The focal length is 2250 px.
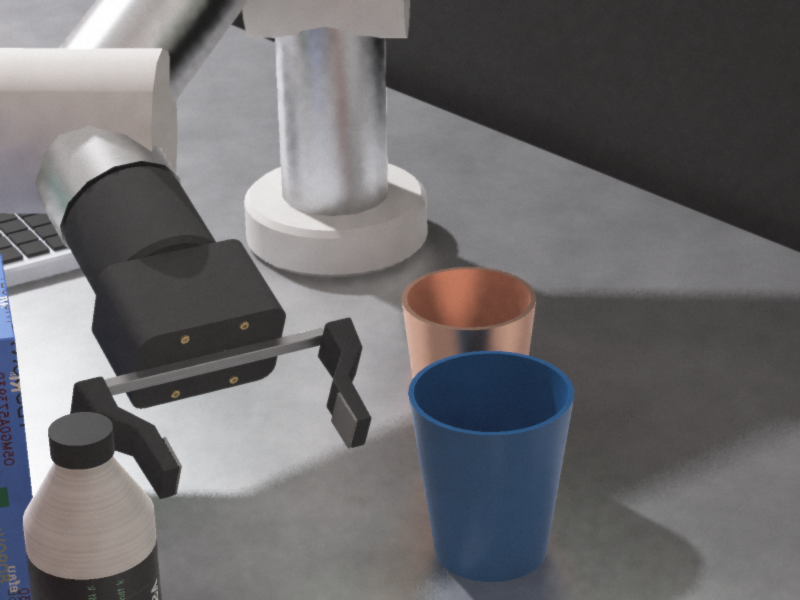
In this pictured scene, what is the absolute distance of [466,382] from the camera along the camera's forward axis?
4.000 feet

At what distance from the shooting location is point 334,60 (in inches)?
57.60

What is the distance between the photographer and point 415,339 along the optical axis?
1.25 metres

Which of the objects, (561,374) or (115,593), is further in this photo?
(561,374)

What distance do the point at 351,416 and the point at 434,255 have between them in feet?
1.29

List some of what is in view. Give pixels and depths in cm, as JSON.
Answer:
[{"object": "bottle", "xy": [90, 520], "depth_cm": 104.1}]

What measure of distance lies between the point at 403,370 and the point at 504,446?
26.1 centimetres

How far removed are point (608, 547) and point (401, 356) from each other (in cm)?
24.2

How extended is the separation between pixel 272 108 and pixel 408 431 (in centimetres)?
49.7

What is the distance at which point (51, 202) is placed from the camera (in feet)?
4.07

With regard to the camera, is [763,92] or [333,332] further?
[763,92]

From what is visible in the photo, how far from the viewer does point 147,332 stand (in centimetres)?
115.0

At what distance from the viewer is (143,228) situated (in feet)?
3.92

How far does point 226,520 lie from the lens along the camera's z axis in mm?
1256

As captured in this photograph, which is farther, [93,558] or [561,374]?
[561,374]

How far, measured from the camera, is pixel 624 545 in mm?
1228

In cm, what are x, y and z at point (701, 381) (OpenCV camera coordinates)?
(18.5, 5.0, 138.2)

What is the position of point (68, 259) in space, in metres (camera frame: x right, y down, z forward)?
(-0.223, -0.027, 1.519)
